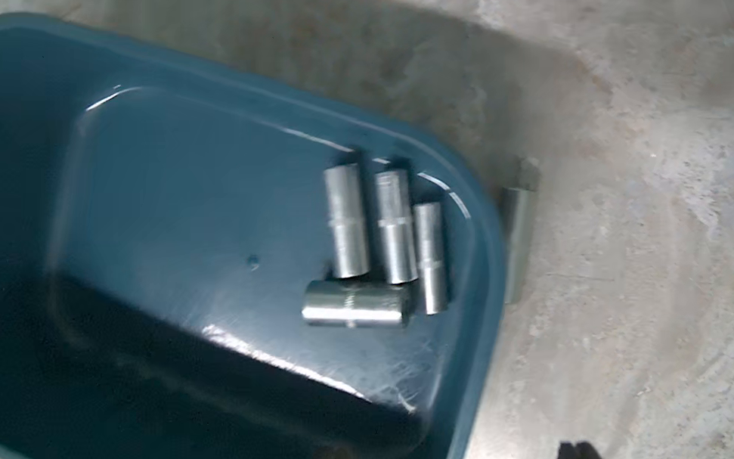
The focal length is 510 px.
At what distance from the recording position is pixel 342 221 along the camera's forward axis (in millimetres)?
236

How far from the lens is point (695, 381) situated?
210mm

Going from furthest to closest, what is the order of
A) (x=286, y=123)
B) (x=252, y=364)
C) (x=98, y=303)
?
(x=98, y=303)
(x=252, y=364)
(x=286, y=123)

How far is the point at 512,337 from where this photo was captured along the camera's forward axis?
23.1cm

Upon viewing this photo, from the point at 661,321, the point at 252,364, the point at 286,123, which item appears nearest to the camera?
the point at 661,321

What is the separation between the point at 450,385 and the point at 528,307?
1.88 inches

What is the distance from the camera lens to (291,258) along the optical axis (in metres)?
0.26

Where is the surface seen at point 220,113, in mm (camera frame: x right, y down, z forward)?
(-68, -53, 255)

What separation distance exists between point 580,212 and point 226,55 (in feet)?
0.60

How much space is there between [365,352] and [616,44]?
17.4 centimetres

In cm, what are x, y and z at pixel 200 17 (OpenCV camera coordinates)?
(-7.9, -9.8, 25.5)

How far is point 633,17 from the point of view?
19.9cm

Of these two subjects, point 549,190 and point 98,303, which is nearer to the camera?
point 549,190

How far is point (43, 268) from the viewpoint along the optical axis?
292 mm

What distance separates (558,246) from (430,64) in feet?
0.32

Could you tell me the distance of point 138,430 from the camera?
0.822 feet

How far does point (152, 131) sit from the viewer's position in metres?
0.27

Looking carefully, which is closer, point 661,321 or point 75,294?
point 661,321

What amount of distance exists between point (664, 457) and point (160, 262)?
0.25m

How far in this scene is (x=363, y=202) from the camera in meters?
0.24

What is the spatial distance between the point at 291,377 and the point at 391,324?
62 millimetres

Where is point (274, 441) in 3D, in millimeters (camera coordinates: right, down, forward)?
(-40, 90, 252)
